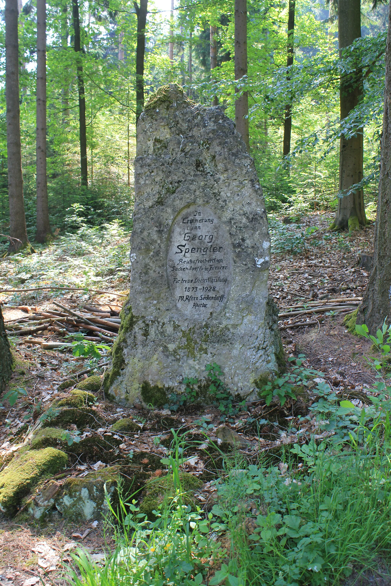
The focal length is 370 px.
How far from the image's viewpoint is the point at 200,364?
3.93 metres

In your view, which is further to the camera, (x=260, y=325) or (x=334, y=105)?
(x=334, y=105)

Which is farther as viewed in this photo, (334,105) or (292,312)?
(334,105)

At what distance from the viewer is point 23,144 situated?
2180 cm

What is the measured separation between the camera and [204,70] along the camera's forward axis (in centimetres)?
2466

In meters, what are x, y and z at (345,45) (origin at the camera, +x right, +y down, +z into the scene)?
(3.55, -5.87, 8.87)

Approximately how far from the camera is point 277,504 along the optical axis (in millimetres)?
2062

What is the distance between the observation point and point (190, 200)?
12.8ft

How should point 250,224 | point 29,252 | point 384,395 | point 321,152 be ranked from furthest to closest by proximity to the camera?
1. point 321,152
2. point 29,252
3. point 250,224
4. point 384,395

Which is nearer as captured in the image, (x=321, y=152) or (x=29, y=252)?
(x=29, y=252)

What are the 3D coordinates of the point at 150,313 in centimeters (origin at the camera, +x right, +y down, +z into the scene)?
(-48, 22, 399)

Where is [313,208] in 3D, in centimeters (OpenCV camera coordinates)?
(422, -302, 1338)

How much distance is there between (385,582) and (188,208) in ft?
10.8

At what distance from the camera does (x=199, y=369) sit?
393 cm

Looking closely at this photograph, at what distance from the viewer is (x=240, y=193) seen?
3.82 meters

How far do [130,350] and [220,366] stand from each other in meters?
0.97

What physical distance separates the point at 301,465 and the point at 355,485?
0.52 metres

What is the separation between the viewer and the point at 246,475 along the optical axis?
2.32 m

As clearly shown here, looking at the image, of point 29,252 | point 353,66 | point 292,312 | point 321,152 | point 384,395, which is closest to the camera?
point 384,395

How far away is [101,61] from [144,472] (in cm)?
1809

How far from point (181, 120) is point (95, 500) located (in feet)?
11.5

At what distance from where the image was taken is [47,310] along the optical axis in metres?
6.35

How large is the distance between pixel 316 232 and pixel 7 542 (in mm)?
9241
